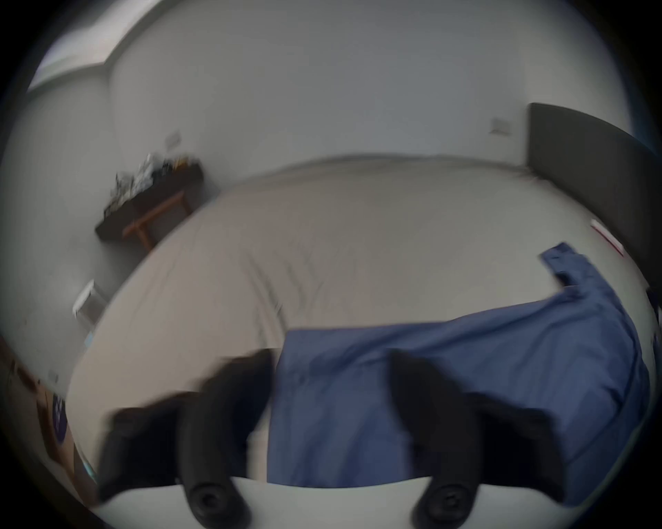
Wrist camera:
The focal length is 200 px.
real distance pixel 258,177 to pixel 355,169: 590 mm.
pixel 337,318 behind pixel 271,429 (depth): 102 mm.
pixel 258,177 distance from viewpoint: 1009 mm.
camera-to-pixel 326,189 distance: 615 mm.
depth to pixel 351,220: 421 mm.
